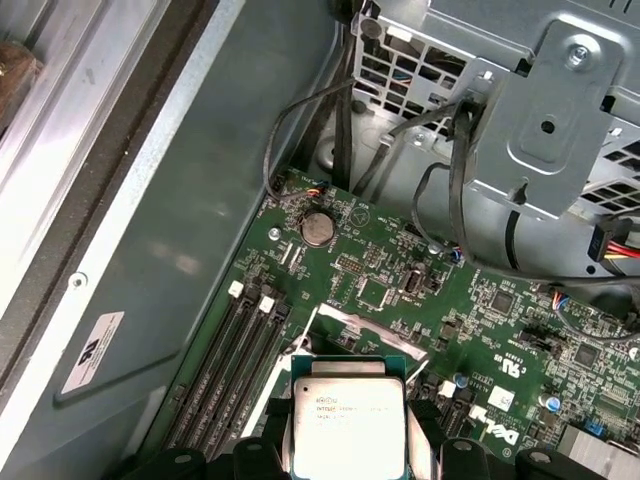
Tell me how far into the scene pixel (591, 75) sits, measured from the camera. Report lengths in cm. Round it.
17

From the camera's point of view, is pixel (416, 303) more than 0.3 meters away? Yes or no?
no

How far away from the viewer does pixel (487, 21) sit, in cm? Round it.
18

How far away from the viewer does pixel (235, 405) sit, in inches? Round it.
10

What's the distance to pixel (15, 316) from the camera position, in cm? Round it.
10

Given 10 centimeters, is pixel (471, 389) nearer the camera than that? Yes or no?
no

